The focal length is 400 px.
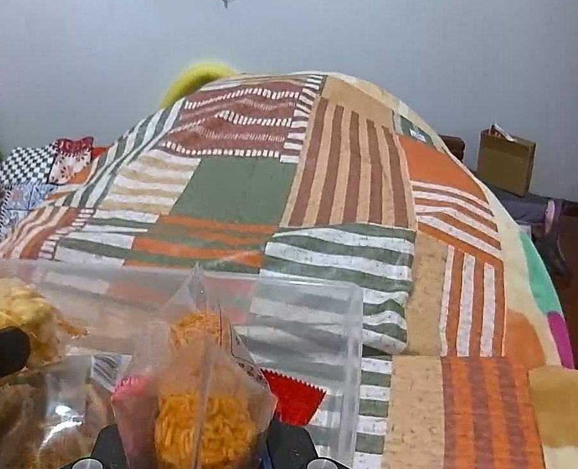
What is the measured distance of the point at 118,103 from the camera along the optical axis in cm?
143.3

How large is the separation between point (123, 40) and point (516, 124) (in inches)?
62.61

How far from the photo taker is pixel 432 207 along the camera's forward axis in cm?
37.6

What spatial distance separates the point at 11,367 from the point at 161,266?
201 millimetres

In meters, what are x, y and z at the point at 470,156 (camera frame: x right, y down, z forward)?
(0.782, -0.348, 1.547)

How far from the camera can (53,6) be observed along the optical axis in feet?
3.849

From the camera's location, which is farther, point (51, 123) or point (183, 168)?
point (51, 123)

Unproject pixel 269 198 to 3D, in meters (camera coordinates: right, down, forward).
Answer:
(-0.019, -0.035, 0.396)

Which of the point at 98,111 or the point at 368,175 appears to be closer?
the point at 368,175

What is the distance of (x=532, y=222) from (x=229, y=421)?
142.5 cm

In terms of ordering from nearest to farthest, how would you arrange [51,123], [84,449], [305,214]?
[84,449]
[305,214]
[51,123]

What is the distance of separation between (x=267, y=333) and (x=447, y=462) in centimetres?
14.4

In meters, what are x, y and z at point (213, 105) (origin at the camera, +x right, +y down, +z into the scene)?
(-0.100, -0.187, 0.542)

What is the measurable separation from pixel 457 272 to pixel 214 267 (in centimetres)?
21.1

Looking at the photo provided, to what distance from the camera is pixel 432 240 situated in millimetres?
341

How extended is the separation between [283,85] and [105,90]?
1.147m

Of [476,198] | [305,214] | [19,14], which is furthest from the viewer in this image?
[19,14]

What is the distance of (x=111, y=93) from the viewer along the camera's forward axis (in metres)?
1.405

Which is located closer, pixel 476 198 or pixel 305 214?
pixel 305 214

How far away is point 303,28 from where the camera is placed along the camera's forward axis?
1300 mm

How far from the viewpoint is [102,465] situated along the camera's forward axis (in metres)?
0.065

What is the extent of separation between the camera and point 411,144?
53.1 centimetres

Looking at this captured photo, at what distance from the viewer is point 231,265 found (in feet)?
1.043
